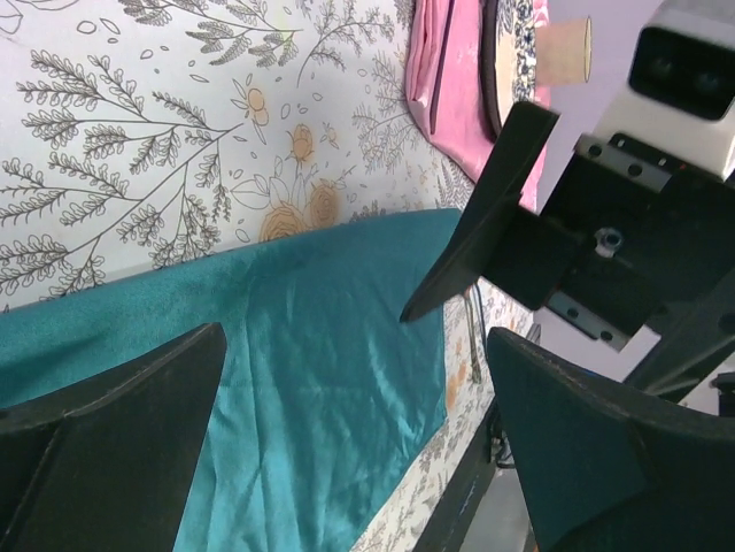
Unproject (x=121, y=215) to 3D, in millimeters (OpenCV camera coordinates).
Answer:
(-86, -23, 161)

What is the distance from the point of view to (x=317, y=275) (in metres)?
0.265

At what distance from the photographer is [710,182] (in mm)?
186

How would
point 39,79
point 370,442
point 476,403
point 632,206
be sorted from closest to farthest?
point 39,79 < point 632,206 < point 370,442 < point 476,403

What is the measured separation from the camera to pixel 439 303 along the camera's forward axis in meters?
0.233

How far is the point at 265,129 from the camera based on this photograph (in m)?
0.220

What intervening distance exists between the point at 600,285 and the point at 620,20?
723mm

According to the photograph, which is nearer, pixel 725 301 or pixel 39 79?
pixel 39 79

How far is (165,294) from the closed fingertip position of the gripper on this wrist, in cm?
8.1

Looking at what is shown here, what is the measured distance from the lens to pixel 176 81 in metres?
0.176

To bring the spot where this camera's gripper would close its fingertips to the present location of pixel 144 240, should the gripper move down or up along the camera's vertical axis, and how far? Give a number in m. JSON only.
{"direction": "up", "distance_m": 0.033}

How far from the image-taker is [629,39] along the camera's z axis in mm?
732

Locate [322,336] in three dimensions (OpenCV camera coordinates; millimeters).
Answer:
(-22, 34, 273)

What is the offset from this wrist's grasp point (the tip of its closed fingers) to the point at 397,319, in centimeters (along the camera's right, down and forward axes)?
(3.3, 1.3, 21.1)

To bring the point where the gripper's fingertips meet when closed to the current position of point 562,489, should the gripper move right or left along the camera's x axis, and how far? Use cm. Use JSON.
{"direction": "right", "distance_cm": 4.4}

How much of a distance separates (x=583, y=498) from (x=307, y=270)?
191 mm

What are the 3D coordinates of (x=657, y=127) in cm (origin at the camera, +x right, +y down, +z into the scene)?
(13.4, -6.9, 20.0)

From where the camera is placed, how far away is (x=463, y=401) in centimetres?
54.1

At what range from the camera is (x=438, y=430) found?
462 mm

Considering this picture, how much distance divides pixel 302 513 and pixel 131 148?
0.220m

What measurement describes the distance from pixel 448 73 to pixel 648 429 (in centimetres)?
40.2

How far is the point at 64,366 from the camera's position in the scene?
147 millimetres

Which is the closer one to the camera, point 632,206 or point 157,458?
point 157,458

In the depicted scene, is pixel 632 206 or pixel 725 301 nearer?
pixel 725 301

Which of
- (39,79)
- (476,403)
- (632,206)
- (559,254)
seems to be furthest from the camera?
(476,403)

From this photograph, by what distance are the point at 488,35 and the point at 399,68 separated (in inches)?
7.39

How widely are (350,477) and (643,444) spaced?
0.277 m
